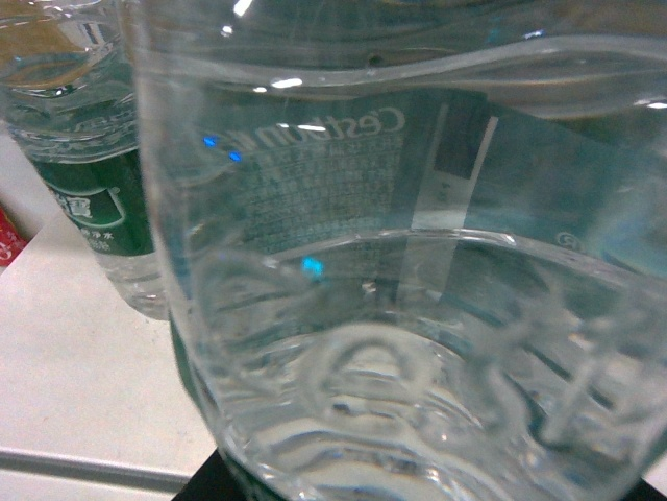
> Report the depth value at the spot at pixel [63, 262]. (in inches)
11.2
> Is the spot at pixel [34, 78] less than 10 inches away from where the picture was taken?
Yes.
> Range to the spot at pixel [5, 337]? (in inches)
9.6
